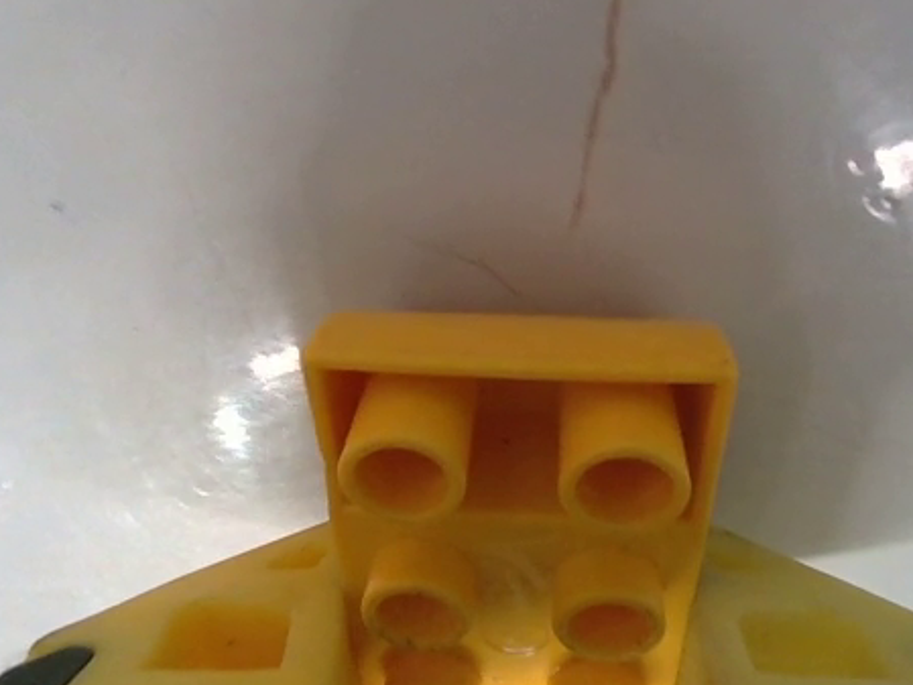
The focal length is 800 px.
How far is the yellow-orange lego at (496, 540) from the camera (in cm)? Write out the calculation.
Actual span: about 3.1 cm
Edges: (336, 540), (704, 540)
Apparent span = 704 - 336 = 368 px
Depth = focal length * actual span / apparent span = 800 * 3.1 / 368 = 6.7 cm
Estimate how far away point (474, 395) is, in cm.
6.4
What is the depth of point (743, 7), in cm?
6.2
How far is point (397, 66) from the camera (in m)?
0.07
